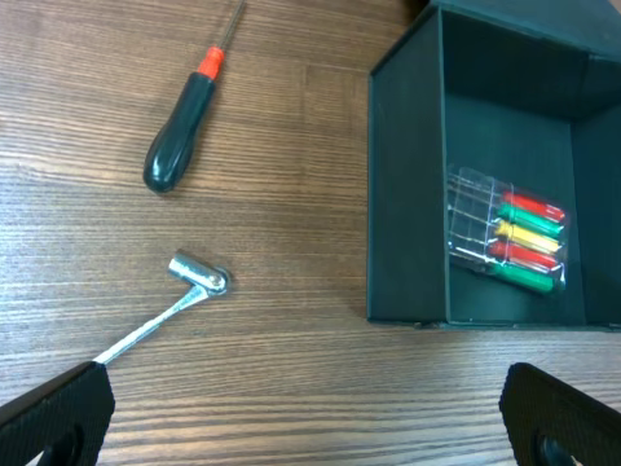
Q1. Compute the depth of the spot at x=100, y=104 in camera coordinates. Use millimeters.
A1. 243 mm

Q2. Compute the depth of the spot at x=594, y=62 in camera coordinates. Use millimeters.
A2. 289 mm

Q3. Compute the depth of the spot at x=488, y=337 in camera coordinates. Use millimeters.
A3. 305 mm

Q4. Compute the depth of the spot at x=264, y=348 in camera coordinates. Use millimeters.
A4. 251 mm

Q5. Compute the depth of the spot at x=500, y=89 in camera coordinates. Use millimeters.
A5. 325 mm

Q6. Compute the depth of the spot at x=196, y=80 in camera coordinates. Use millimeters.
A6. 247 mm

